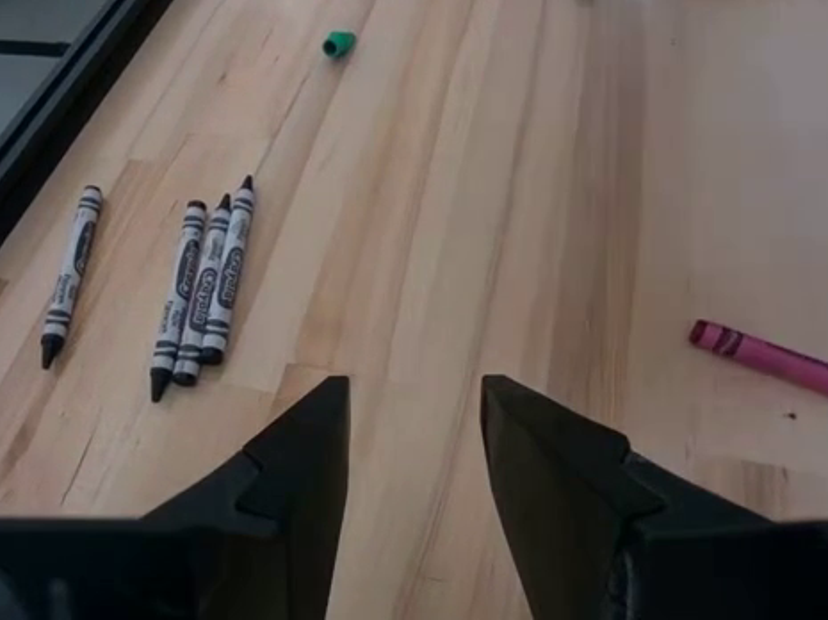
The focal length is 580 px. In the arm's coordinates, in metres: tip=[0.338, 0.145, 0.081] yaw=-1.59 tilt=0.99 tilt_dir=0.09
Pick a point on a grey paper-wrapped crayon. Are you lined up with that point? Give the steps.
Grey paper-wrapped crayon: pixel (218, 326)
Spot straight below the gripper: (452, 525)
Offset right in the picture ≈ -0.081 m
Offset up in the picture ≈ 0.071 m
Picture right, in the arm's axes = (cos(yaw), sin(yaw)) = (cos(-1.59), sin(-1.59)) = (-0.019, -1.000)
Picture up, in the arm's axes = (-sin(yaw), cos(yaw)) = (1.000, -0.019)
Move = offset right * picture right + offset up * picture up = -0.081 * (-0.019, -1.000) + 0.071 * (1.000, -0.019) = (0.073, 0.080) m
Goal = tip + move = (0.338, 0.145) + (0.073, 0.080) = (0.411, 0.225) m
Length of the move = sqrt(0.073^2 + 0.080^2) = 0.108 m
Lined up (within 0.02 m)? 0.108 >= 0.02, so no
